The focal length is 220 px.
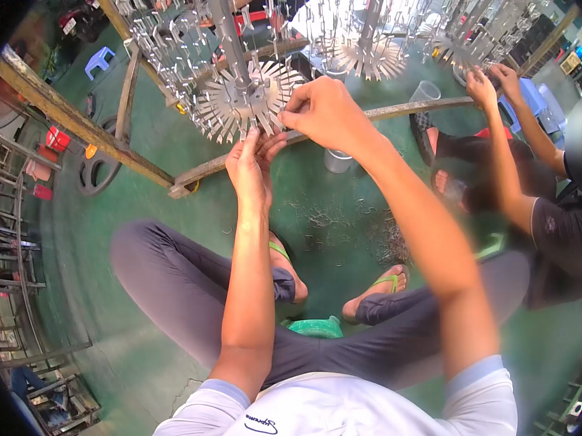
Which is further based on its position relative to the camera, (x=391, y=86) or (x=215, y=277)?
(x=391, y=86)

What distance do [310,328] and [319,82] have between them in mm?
563

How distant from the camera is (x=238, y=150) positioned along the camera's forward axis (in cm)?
34.1

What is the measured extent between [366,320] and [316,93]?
22.27 inches

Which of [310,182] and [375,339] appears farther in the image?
[310,182]

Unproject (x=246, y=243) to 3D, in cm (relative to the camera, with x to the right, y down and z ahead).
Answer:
(-6.9, 3.9, 33.6)

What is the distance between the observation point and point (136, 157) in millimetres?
439

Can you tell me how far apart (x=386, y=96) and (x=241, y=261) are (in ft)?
3.007

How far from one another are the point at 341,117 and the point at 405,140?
75.4cm

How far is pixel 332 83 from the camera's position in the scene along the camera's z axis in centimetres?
22.6

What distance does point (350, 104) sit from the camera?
227 mm

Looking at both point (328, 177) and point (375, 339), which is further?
point (328, 177)

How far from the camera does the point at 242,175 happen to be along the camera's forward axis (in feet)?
1.044

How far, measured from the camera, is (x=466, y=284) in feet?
0.695

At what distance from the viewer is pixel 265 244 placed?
353 millimetres

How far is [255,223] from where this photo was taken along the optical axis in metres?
0.338

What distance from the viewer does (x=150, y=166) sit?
1.629ft

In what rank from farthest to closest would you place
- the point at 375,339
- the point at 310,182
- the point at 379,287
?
the point at 310,182, the point at 379,287, the point at 375,339

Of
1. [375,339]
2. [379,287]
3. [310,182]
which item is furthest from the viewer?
[310,182]

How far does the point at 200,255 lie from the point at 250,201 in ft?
0.531

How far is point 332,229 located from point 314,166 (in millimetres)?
237

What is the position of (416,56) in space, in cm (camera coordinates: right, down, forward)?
(70.1, -92.9, 87.3)

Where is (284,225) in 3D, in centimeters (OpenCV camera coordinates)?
(-2.3, 2.5, 74.2)
